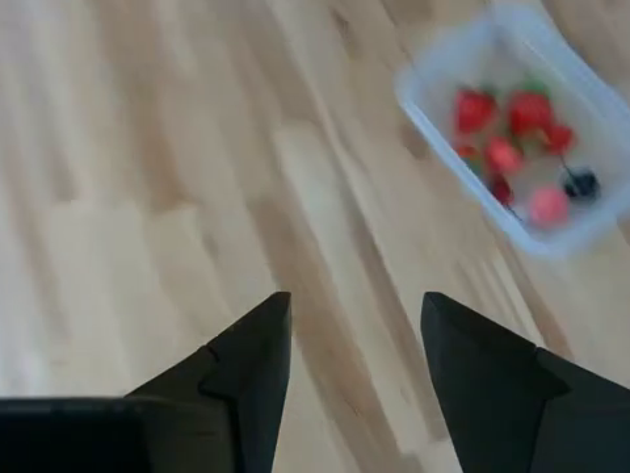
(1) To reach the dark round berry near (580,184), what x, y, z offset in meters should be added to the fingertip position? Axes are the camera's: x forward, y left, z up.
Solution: [0.221, -0.189, 0.063]
